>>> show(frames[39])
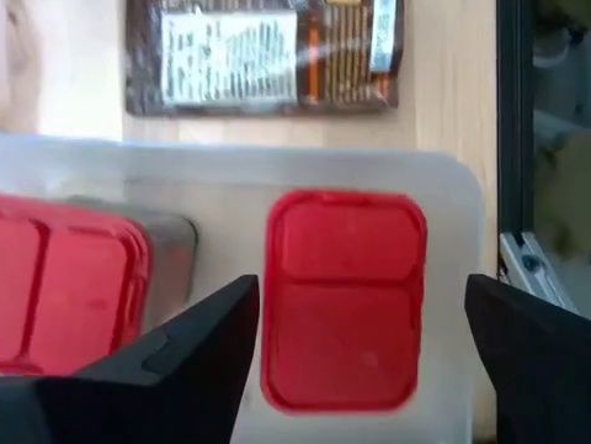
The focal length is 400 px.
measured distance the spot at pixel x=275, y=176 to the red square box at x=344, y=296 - 95 millimeters
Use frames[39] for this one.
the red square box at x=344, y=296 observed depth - 112 millimeters
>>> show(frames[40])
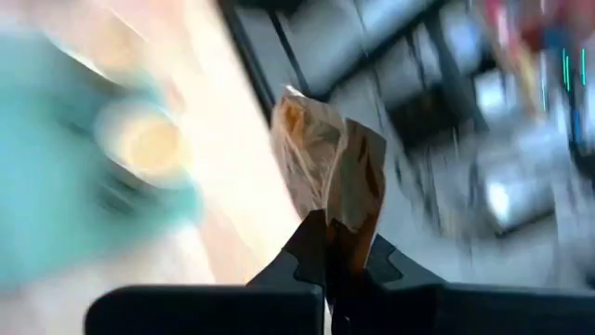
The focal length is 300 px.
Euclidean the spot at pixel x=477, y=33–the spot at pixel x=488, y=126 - 660 millimeters
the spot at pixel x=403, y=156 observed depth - 2300 millimeters
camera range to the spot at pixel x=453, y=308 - 36 millimeters
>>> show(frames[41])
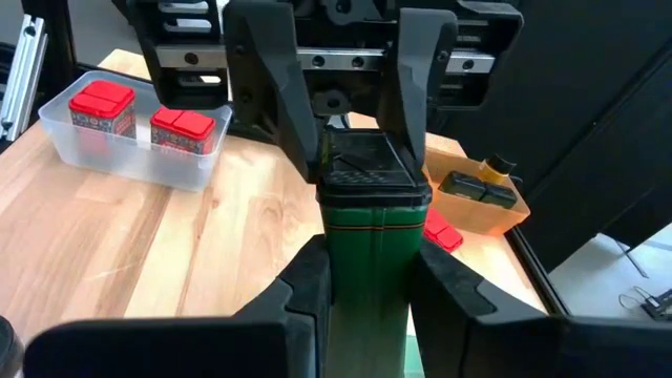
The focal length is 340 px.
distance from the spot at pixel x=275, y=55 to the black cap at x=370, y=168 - 74 millimeters
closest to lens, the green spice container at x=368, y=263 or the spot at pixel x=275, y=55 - the green spice container at x=368, y=263
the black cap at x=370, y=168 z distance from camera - 98 millimeters
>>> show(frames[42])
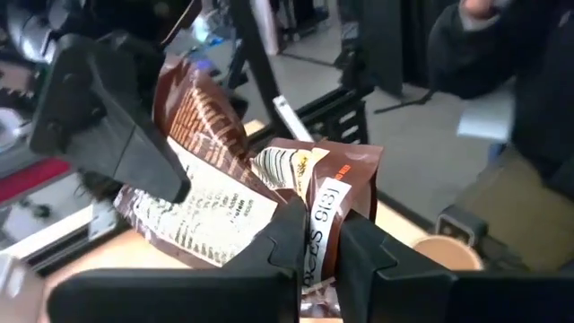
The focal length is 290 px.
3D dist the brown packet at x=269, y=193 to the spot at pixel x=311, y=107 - 629 millimeters
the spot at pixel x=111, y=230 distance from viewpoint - 547 millimeters
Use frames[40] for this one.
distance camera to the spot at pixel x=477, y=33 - 2003 millimeters
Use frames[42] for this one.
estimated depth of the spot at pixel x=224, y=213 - 122 millimeters
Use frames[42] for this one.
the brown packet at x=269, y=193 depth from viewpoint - 117 millimeters
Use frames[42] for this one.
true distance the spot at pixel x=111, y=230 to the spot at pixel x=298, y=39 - 4107 millimeters
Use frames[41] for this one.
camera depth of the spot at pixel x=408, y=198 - 89 millimeters
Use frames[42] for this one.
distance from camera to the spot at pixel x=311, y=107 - 724 millimeters
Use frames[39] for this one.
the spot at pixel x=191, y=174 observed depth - 191 millimeters
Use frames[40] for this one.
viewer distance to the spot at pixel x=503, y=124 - 2205 millimeters
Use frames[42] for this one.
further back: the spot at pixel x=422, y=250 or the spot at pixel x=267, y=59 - the spot at pixel x=267, y=59
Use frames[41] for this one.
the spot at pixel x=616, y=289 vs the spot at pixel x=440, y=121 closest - the spot at pixel x=440, y=121
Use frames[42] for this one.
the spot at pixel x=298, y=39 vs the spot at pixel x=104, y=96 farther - the spot at pixel x=298, y=39
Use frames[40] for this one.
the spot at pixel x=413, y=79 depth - 2396 millimeters
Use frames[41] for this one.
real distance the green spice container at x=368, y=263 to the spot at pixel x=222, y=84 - 137 millimeters
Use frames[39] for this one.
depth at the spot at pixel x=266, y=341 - 112 millimeters
